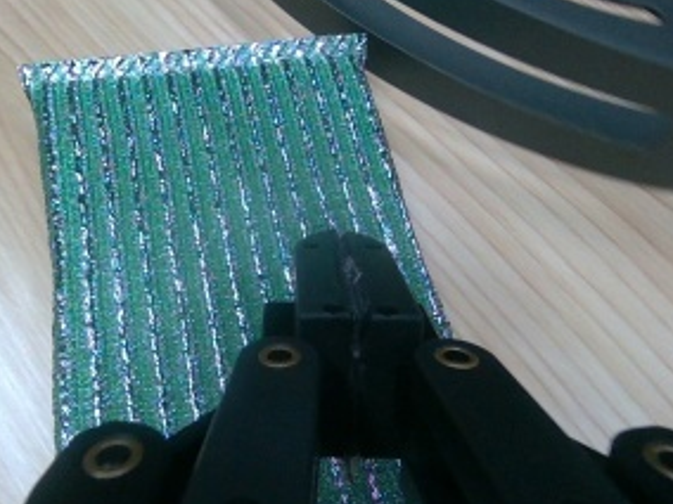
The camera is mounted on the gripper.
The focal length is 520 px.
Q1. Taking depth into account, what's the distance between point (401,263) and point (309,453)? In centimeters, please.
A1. Straight line: 7.4 centimeters.

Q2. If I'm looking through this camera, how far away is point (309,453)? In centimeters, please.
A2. 5.6 centimeters.

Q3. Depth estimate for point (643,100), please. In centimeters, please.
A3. Maybe 13.1 centimeters.

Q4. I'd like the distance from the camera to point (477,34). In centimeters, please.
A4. Estimated at 13.5 centimeters.

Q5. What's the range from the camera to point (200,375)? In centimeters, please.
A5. Roughly 9.5 centimeters.

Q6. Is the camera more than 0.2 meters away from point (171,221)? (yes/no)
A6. No

